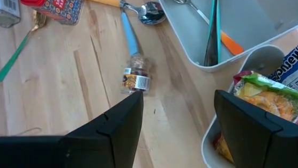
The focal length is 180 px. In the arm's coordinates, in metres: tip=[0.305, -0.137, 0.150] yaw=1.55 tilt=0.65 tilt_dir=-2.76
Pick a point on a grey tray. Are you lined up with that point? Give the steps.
Grey tray: pixel (263, 12)
Where the gripper would land if it went straight down: (203, 106)
Offset right in the image ≈ 0.092 m
Offset up in the image ≈ 0.134 m
Image right, in the arm's axes = (cos(yaw), sin(yaw)) = (cos(1.55), sin(1.55)) = (0.021, 1.000)
Image up, in the arm's axes = (-sin(yaw), cos(yaw)) = (-1.000, 0.021)
Move = offset right · image right + offset up · image up = 0.092 · (0.021, 1.000) + 0.134 · (-1.000, 0.021) = (-0.132, 0.095) m
Target = tip + move = (0.305, -0.137) + (-0.132, 0.095) = (0.173, -0.042) m
Length of the move = √((-0.132)² + 0.095²) = 0.163 m
Lined up (within 0.02 m)? 0.163 ≥ 0.02, so no
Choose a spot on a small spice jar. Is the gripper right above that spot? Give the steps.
Small spice jar: pixel (135, 78)
Where the gripper would land if it went straight down: (203, 106)
Offset right in the image ≈ -0.089 m
Offset up in the image ≈ 0.038 m
Image right, in the arm's axes = (cos(yaw), sin(yaw)) = (cos(1.55), sin(1.55)) = (0.021, 1.000)
Image up, in the arm's axes = (-sin(yaw), cos(yaw)) = (-1.000, 0.021)
Move = offset right · image right + offset up · image up = -0.089 · (0.021, 1.000) + 0.038 · (-1.000, 0.021) = (-0.040, -0.088) m
Target = tip + move = (0.305, -0.137) + (-0.040, -0.088) = (0.265, -0.225) m
Length of the move = √((-0.040)² + (-0.088)²) = 0.097 m
Lined up (within 0.02 m)? 0.097 ≥ 0.02, so no
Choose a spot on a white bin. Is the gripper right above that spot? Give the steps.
White bin: pixel (252, 63)
Where the gripper would land if it went straight down: (203, 106)
Offset right in the image ≈ 0.058 m
Offset up in the image ≈ 0.044 m
Image right, in the arm's axes = (cos(yaw), sin(yaw)) = (cos(1.55), sin(1.55)) = (0.021, 1.000)
Image up, in the arm's axes = (-sin(yaw), cos(yaw)) = (-1.000, 0.021)
Move = offset right · image right + offset up · image up = 0.058 · (0.021, 1.000) + 0.044 · (-1.000, 0.021) = (-0.043, 0.059) m
Target = tip + move = (0.305, -0.137) + (-0.043, 0.059) = (0.262, -0.078) m
Length of the move = √((-0.043)² + 0.059²) = 0.073 m
Lined up (within 0.02 m)? 0.073 ≥ 0.02, so no
